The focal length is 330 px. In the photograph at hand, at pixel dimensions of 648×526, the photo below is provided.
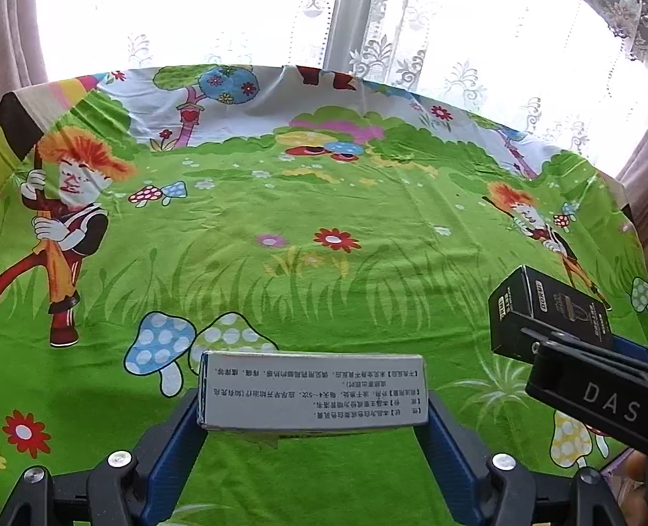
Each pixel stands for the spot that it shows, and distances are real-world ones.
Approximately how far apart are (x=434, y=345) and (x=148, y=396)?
206 millimetres

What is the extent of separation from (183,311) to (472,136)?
1.932 ft

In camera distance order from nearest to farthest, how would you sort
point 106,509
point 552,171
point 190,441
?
point 106,509 < point 190,441 < point 552,171

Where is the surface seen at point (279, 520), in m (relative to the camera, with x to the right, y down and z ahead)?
(-0.023, 0.137, 0.137)

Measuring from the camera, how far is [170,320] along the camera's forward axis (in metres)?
0.212

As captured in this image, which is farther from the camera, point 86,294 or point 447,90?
point 447,90

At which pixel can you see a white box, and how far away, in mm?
[313, 390], 90 mm

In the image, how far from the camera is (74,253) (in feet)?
0.774

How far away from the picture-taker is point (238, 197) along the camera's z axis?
32.3 cm

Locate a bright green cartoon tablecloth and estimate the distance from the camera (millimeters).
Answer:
[370, 283], 271 millimeters

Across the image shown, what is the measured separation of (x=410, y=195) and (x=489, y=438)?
11.18 inches

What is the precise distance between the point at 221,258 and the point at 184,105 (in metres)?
0.314

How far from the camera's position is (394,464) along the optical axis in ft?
0.561

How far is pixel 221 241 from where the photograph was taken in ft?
0.903

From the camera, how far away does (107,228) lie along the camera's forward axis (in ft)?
0.874

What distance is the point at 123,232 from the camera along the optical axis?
0.865 ft

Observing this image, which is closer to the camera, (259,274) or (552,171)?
(259,274)

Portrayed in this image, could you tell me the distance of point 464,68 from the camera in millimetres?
567

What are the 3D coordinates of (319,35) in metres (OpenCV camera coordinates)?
(-0.004, -0.454, 0.543)
